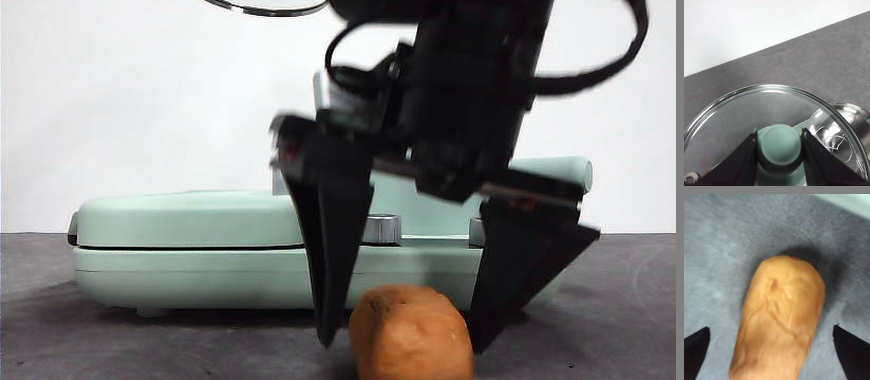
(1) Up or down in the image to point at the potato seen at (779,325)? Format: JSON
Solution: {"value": "up"}
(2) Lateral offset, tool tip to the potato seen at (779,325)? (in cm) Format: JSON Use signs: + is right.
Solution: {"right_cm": 0.4}
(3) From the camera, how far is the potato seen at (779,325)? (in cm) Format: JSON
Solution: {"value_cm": 9.7}
